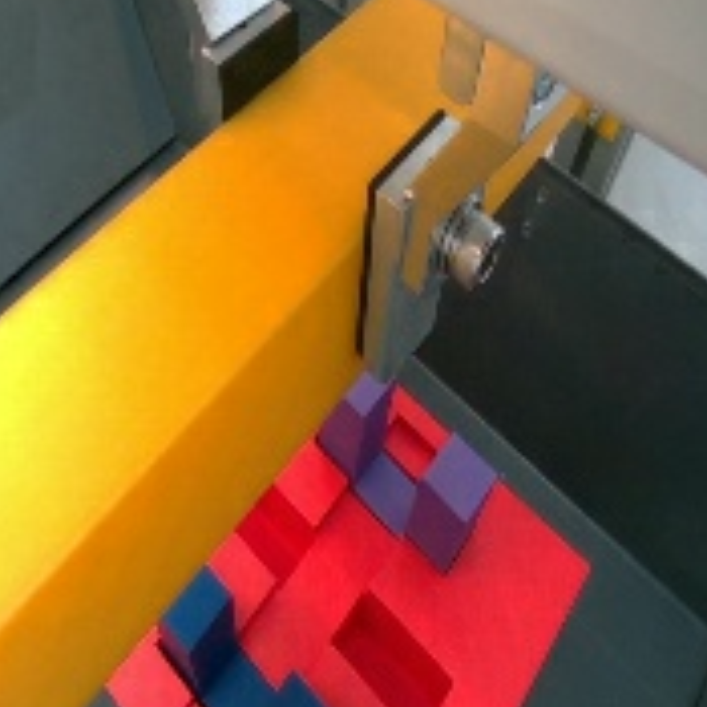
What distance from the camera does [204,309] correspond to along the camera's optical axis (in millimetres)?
116

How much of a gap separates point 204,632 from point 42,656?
0.672 ft

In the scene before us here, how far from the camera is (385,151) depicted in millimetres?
138

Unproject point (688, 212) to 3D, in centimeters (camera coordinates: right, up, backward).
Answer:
(26.9, 8.5, -54.2)

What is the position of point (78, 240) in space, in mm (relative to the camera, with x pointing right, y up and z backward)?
(-239, 74, -531)

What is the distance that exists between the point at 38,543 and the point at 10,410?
0.067 ft

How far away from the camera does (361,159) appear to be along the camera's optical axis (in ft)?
0.448

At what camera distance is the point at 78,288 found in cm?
11.5

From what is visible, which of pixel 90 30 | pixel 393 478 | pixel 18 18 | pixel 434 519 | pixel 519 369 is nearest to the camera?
pixel 434 519

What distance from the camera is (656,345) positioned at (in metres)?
0.381

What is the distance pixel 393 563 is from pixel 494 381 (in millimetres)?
146

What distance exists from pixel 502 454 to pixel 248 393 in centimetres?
39.0

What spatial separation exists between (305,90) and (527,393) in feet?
1.126

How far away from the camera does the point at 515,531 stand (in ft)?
1.287

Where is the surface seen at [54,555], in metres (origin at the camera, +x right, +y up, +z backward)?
(-0.045, -0.023, -0.090)

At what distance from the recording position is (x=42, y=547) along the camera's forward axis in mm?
91

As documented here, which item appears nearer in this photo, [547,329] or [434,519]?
[434,519]

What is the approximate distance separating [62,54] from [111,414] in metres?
0.513

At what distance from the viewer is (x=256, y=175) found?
5.20 inches

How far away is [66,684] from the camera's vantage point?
10.7 centimetres

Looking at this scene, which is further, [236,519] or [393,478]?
[393,478]

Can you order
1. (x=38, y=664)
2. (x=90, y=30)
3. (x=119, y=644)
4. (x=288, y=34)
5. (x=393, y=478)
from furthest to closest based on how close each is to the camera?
(x=90, y=30) > (x=393, y=478) > (x=288, y=34) > (x=119, y=644) > (x=38, y=664)

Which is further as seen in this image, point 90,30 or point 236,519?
point 90,30
